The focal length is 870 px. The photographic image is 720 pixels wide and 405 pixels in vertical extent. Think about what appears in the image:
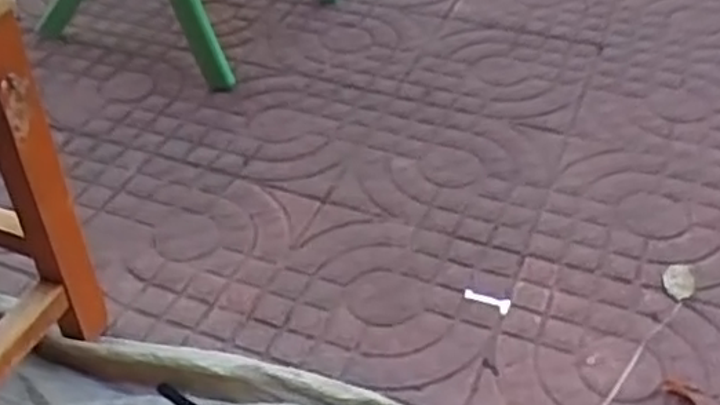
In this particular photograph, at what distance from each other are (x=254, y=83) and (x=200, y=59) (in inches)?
3.13

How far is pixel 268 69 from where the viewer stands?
3.915 feet

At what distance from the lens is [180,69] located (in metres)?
1.179

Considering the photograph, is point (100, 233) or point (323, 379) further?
point (100, 233)

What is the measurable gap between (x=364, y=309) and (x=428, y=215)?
0.160 metres

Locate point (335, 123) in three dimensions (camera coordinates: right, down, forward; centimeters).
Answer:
(-3.2, -10.4, 113.0)

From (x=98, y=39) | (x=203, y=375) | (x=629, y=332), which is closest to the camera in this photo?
(x=203, y=375)

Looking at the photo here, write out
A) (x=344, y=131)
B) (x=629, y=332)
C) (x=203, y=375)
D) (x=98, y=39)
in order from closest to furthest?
(x=203, y=375) < (x=629, y=332) < (x=344, y=131) < (x=98, y=39)

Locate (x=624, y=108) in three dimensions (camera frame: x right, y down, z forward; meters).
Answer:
(0.349, -0.126, 1.169)

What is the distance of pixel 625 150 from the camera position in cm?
109.8

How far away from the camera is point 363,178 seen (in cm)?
104.5

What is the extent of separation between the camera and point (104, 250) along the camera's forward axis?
0.930 meters

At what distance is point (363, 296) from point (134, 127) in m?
0.411

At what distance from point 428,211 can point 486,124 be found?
7.20 inches

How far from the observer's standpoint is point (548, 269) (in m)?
0.945

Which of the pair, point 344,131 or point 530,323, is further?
point 344,131

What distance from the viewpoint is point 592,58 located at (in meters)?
1.234

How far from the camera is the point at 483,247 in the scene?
0.975 m

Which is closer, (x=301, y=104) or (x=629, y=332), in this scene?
(x=629, y=332)

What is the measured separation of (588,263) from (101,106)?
26.34 inches

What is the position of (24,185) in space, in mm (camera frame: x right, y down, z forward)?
(-286, -15, 724)

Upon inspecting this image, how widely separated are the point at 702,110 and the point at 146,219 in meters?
0.728

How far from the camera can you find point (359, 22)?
4.246 feet
